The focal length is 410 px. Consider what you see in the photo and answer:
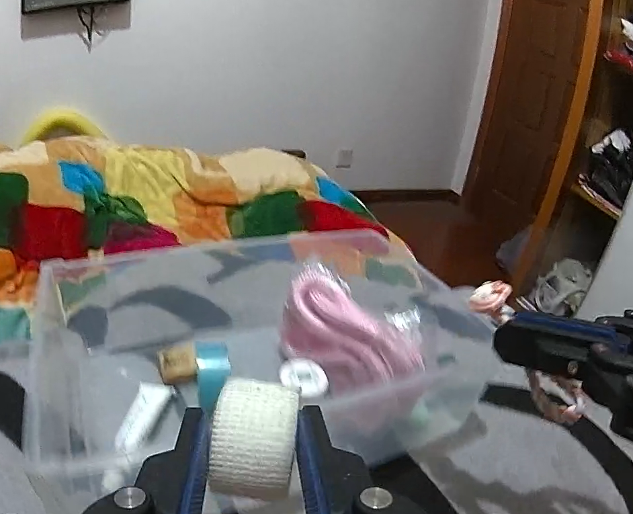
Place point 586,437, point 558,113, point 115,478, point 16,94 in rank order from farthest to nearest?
point 558,113
point 16,94
point 586,437
point 115,478

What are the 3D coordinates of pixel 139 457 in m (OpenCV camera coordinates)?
(-0.062, 0.071, 0.125)

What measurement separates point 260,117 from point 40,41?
0.986 m

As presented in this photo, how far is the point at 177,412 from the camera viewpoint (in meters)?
0.229

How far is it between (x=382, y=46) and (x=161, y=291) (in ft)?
6.355

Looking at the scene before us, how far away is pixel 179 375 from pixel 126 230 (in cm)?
49.9

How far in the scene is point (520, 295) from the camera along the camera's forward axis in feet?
4.868

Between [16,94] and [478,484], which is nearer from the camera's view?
[478,484]

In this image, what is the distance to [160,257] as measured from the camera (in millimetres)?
257

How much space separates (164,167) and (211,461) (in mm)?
771

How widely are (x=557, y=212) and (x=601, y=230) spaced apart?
1.225 ft

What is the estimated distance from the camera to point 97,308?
24.7 cm

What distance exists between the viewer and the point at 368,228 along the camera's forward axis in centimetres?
74.9

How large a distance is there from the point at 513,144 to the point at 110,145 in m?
2.030

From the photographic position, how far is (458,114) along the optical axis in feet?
7.509

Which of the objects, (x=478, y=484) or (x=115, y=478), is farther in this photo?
(x=478, y=484)

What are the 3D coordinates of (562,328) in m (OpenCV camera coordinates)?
(0.105, 0.025, 0.150)

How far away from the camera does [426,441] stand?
237mm

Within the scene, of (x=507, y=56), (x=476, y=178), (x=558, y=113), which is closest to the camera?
(x=558, y=113)

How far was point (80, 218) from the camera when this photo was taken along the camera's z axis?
610mm

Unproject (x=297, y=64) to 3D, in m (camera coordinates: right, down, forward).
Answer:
(-0.058, -0.857, 1.691)

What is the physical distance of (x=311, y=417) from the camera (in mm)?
111

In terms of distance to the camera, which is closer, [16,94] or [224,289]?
[224,289]
